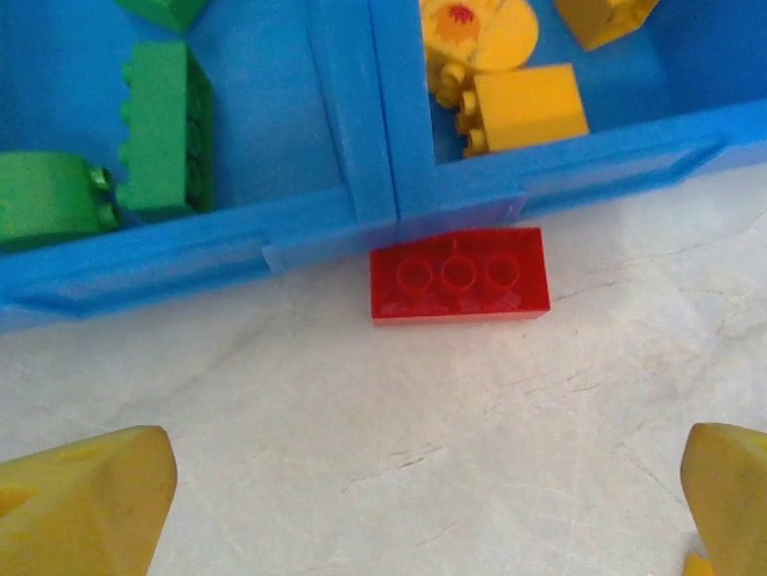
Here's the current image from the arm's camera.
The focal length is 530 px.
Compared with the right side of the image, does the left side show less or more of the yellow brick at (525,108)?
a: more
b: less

b

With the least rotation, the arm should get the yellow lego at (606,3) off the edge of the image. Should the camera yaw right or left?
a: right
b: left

b

